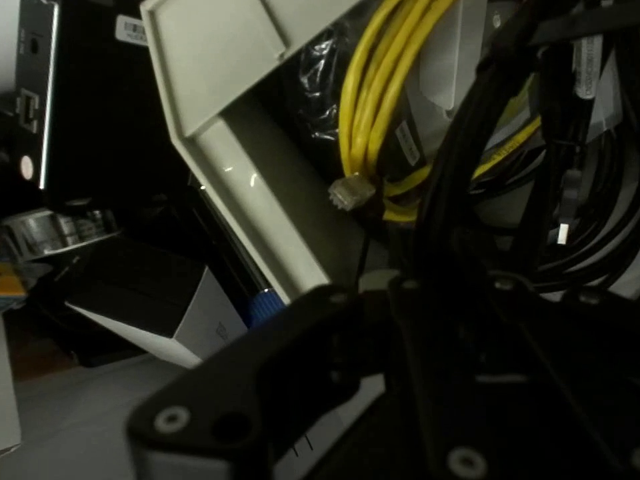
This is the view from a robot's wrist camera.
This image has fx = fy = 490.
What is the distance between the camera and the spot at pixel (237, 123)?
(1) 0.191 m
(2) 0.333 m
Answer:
(1)
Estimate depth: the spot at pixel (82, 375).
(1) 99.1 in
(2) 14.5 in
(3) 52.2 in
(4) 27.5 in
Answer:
(2)
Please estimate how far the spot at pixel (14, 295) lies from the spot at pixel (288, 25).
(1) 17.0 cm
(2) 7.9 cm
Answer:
(1)
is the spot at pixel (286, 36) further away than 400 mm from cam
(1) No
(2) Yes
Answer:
(1)
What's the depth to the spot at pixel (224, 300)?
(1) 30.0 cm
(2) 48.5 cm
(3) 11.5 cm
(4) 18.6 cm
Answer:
(1)
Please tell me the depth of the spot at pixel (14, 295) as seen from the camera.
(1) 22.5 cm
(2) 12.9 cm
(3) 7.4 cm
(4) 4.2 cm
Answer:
(1)
